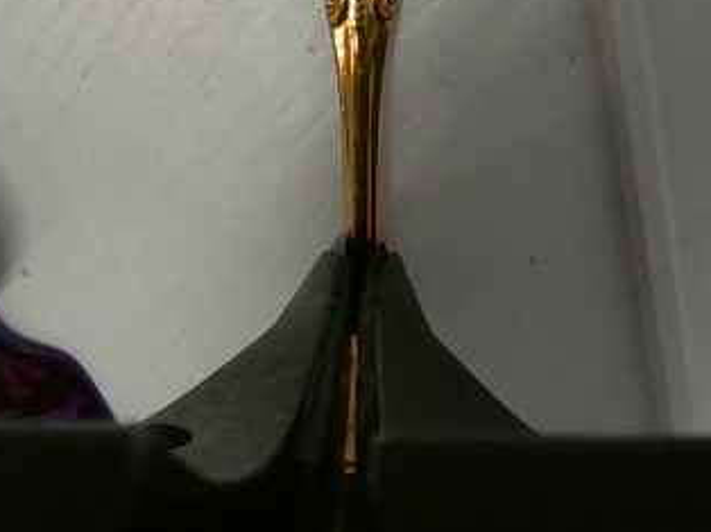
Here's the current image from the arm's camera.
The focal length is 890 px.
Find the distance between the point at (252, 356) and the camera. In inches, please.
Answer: Roughly 4.0 inches.
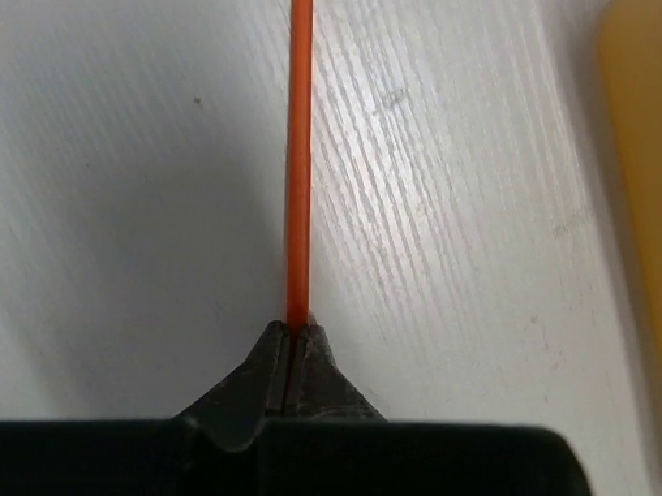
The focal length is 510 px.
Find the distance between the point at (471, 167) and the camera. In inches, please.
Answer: Roughly 5.8 inches.
